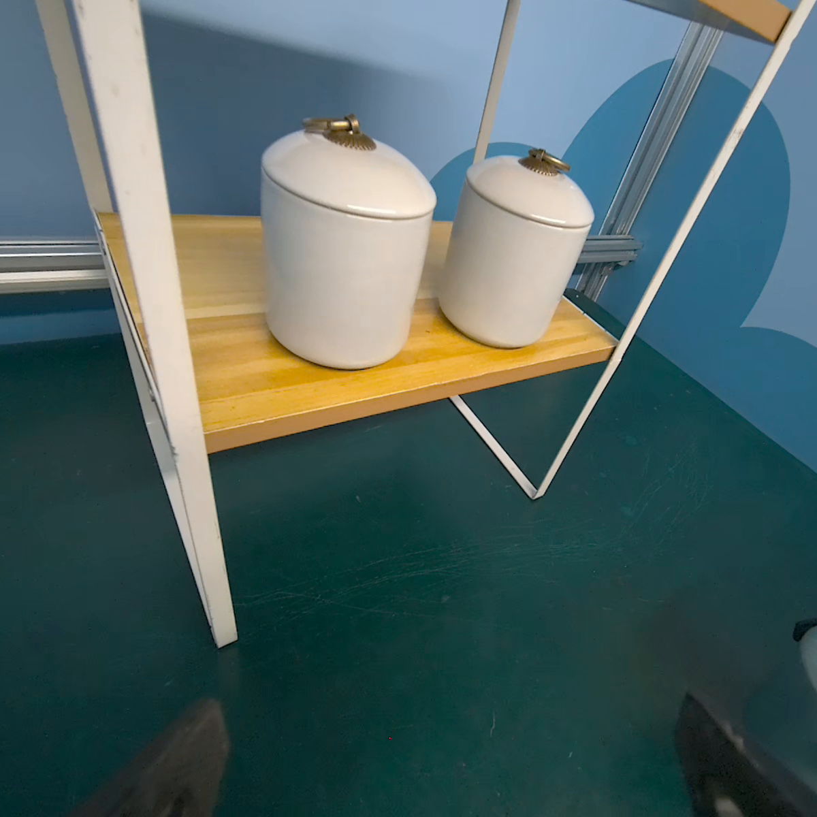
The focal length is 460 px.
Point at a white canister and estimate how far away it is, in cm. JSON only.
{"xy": [346, 194], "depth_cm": 17.4}
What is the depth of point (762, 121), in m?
0.61
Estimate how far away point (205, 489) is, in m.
0.19
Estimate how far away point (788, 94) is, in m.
0.58
